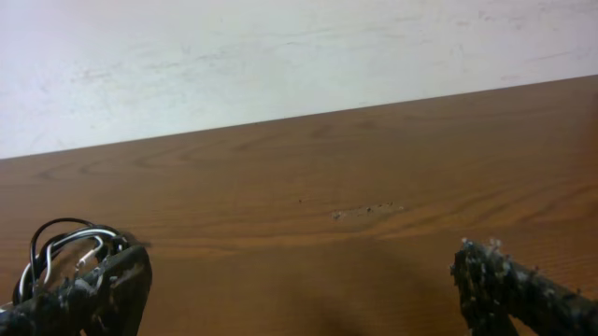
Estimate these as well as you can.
From this vantage point, how far off is the surface at (172, 227) in centimeters? 38.3 cm
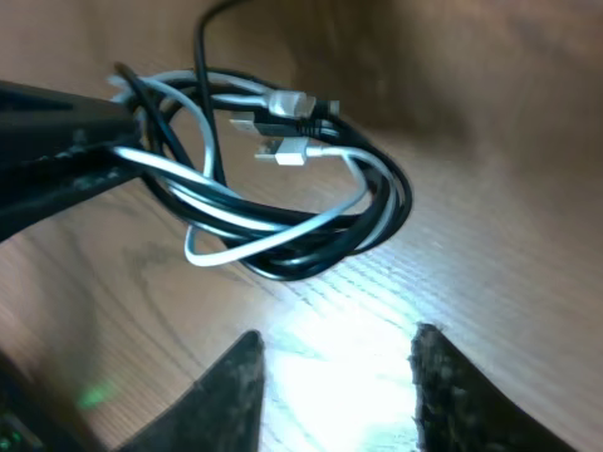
From this vantage point, how far off is the surface at (591, 291) in centimeters? 17.9 cm
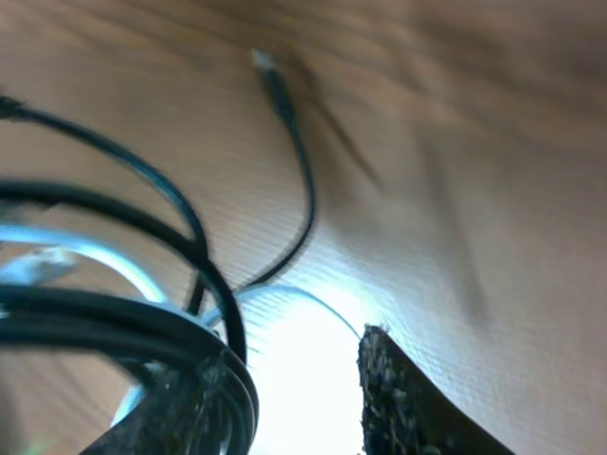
From this vantage point, how far off is the surface at (331, 235) in centimeters? 22.9 cm
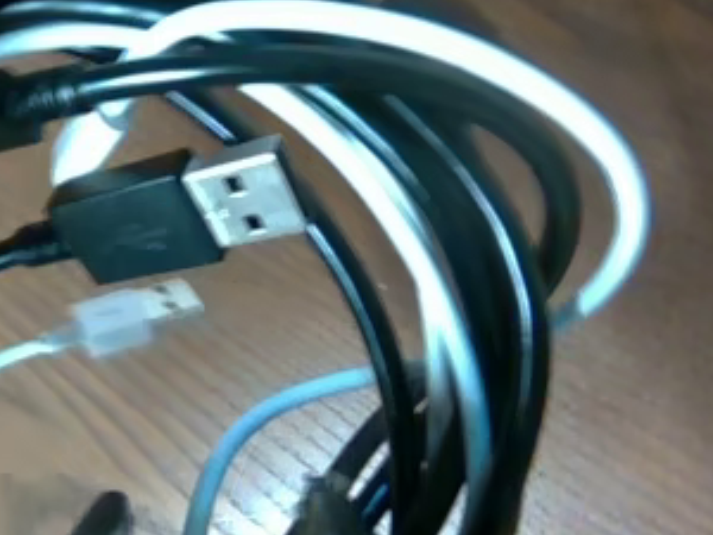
From this vantage point, how far off is the surface at (136, 46) in centimeters? 9.4 cm
